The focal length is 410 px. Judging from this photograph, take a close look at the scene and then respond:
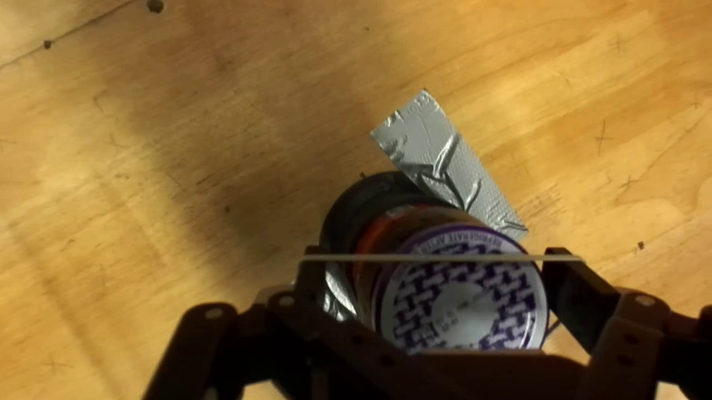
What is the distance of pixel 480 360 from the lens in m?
0.093

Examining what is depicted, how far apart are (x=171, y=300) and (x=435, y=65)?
23.7cm

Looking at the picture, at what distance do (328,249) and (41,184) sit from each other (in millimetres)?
185

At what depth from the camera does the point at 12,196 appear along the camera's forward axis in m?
0.256

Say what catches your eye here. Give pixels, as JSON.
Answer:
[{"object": "pale rubber band", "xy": [445, 258]}]

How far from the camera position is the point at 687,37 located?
29.1 cm

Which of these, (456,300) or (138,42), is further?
(138,42)

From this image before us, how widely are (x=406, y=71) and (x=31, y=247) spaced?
267 millimetres

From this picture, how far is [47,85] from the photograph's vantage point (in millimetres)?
251

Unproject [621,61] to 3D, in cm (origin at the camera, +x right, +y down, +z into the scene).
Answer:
(18.5, -9.9, 28.7)

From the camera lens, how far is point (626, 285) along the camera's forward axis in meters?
0.303

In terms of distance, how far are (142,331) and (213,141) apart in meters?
0.136

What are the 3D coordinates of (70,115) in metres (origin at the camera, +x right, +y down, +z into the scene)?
(-0.179, -0.054, 0.254)

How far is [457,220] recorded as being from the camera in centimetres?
16.9

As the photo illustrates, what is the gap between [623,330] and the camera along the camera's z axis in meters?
0.095

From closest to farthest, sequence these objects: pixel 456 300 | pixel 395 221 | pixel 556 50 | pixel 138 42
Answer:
1. pixel 456 300
2. pixel 395 221
3. pixel 138 42
4. pixel 556 50

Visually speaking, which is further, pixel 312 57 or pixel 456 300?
pixel 312 57

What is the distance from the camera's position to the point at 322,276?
13.9 centimetres
